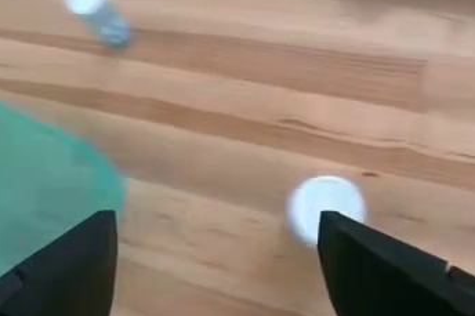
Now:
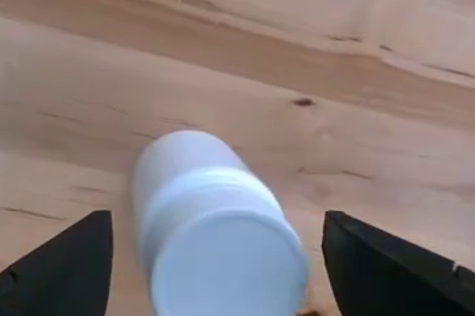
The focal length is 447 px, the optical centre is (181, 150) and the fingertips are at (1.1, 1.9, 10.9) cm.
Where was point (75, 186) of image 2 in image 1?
[245, 219]
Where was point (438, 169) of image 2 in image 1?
[471, 216]
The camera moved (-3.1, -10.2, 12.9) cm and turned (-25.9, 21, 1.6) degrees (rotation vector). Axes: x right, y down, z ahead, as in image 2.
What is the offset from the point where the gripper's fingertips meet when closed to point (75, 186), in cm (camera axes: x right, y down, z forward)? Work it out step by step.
In image 1: (245, 219)
Lens distortion: small
Without the rotation = (245, 219) rotated by (25.9, -21, -1.6) degrees = (74, 10)
Disparity in y = 10 − 186 = -176 px
Pixels from centre = 10 − 150 = -140 px
Depth = (focal length × move down − pixels from centre × move ahead) / disparity = (447 × (-10.2) − (-140) × 12.9) / (-176) = (-4559.4 − (-1806)) / (-176) = -2753.4 / (-176) = 15.6 cm
Right of the camera = (x − centre x) × depth / focal length = (75 − 181) × 15.6 / 447 = -3.7 cm
Down from the camera = (y − centre y) × depth / focal length = (186 − 150) × 15.6 / 447 = 1.3 cm
Offset = (right, down, depth) − fingertips = (-3.7, 1.3, 15.6) − (1.1, 1.9, 10.9) = (-4.8, -0.6, 4.7) cm
Between the fingers? no
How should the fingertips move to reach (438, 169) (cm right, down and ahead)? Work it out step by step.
In image 1: (471, 216)
Lens distortion: small
Without the rotation = (471, 216) rotated by (25.9, -21, -1.6) degrees = (279, 7)
Disparity in y = 7 − 169 = -162 px
Pixels from centre = 7 − 150 = -143 px
Depth = (focal length × move down − pixels from centre × move ahead) / disparity = (447 × (-10.2) − (-143) × 12.9) / (-162) = (-4559.4 − (-1844.7)) / (-162) = -2714.7 / (-162) = 16.8 cm
Right of the camera = (x − centre x) × depth / focal length = (438 − 181) × 16.8 / 447 = 9.7 cm
Down from the camera = (y − centre y) × depth / focal length = (169 − 150) × 16.8 / 447 = 0.7 cm
Offset = (right, down, depth) − fingertips = (9.7, 0.7, 16.8) − (1.1, 1.9, 10.9) = (8.6, -1.2, 5.9) cm
Between the fingers? no
